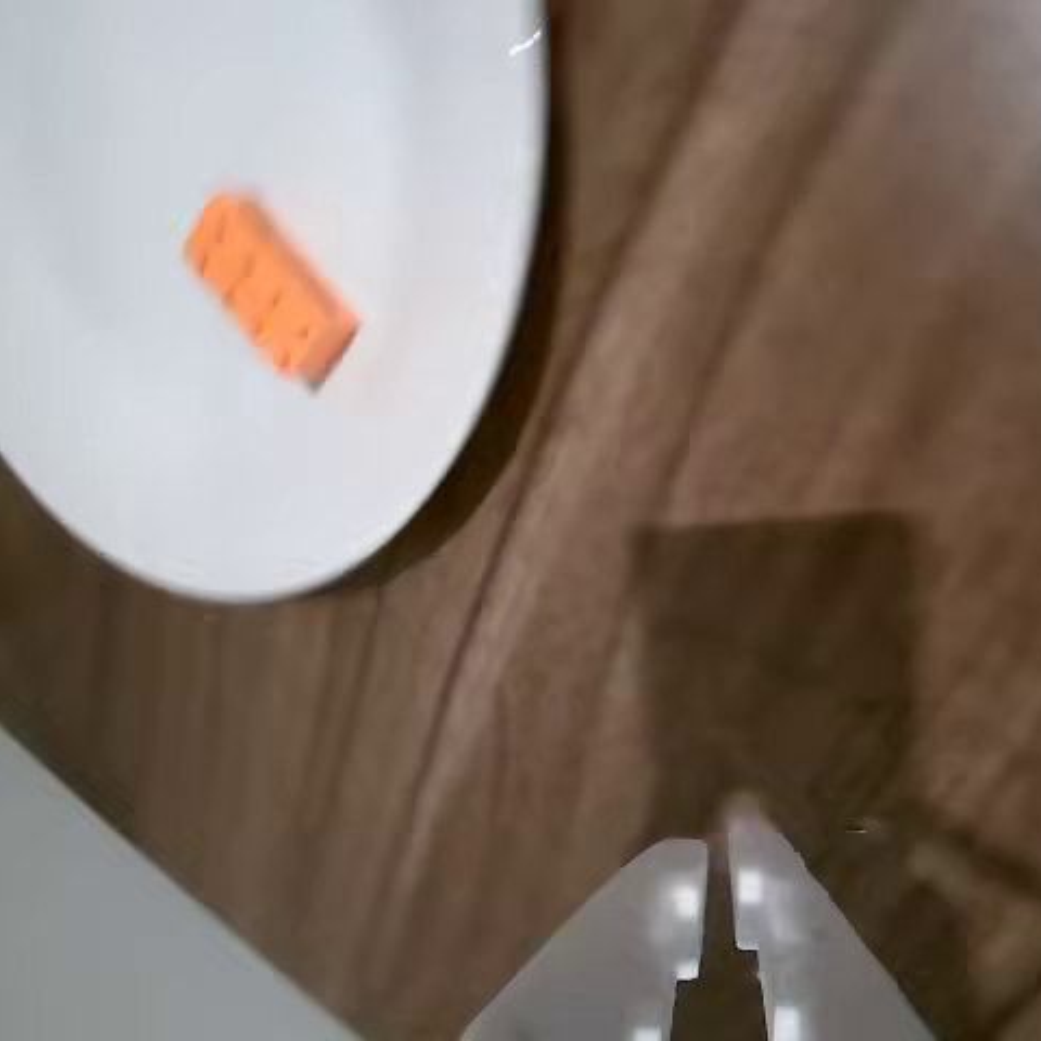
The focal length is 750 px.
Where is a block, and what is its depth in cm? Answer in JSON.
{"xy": [272, 291], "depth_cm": 16.3}
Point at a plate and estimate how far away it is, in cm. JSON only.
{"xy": [408, 410], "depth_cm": 15.7}
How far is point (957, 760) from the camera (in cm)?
14.4
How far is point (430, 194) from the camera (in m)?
0.15
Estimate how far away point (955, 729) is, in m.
0.14
